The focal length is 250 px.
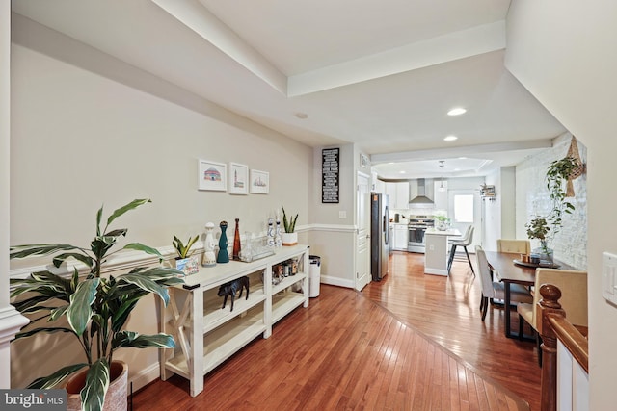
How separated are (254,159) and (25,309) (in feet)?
7.12

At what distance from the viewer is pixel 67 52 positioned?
1.46 metres

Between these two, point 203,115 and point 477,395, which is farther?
point 203,115

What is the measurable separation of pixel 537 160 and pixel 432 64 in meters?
3.70

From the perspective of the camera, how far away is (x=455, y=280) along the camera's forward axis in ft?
15.2

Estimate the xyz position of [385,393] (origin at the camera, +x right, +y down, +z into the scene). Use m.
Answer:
(0.55, 1.35, 1.79)

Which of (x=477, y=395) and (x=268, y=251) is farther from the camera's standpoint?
(x=268, y=251)

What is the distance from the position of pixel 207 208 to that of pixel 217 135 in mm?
722

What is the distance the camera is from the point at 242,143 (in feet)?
9.00

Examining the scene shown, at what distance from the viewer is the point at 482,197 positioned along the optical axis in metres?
6.76

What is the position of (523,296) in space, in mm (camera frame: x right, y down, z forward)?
(2308, 986, 2680)

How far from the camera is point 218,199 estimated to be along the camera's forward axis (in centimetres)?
248

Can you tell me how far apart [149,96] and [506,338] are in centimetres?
398

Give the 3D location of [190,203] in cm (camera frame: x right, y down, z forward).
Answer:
(-104, -2, 218)

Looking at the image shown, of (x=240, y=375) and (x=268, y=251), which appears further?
(x=268, y=251)

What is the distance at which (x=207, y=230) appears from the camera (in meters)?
2.20

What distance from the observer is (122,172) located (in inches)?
67.2

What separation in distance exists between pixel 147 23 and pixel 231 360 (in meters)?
2.46

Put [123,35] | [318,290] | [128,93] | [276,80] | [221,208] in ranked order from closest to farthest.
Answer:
1. [123,35]
2. [128,93]
3. [276,80]
4. [221,208]
5. [318,290]

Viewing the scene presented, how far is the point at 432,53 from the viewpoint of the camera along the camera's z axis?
1676 millimetres

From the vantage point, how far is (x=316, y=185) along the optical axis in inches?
164

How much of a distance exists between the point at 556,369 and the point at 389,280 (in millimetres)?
3636

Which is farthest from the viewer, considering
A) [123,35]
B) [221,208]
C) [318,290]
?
[318,290]
